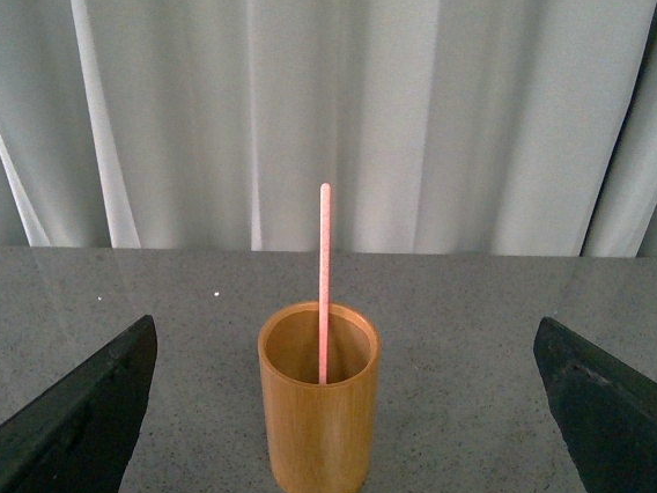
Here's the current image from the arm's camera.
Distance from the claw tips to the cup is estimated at 8.8 inches.
